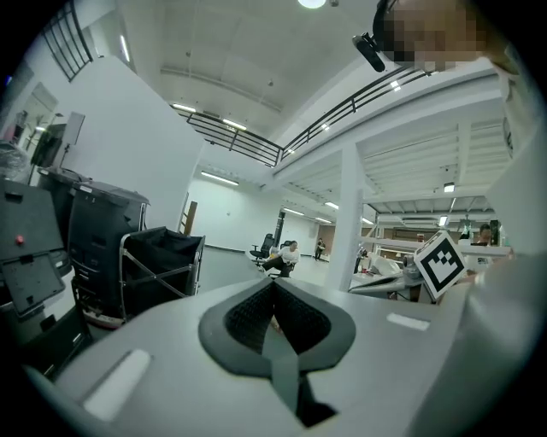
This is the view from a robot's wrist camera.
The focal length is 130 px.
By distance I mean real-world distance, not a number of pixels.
distance from point (344, 156) to point (280, 206) is roughly three hundred seventy centimetres
The distance from the camera to point (280, 206) exceeds that to point (212, 188) by one hundred eleven centimetres.
The 3D distance between point (276, 200) and point (186, 280) comes to four hundred fifty-seven centimetres.
